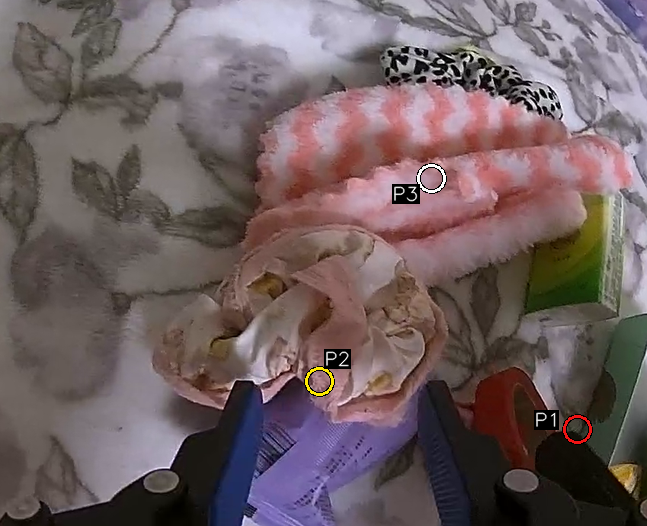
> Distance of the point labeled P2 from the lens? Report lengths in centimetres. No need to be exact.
13 cm
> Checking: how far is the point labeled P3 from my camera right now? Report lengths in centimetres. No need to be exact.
16 cm
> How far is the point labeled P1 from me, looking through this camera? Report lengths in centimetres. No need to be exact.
21 cm
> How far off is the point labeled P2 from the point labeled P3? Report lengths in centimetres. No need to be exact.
8 cm
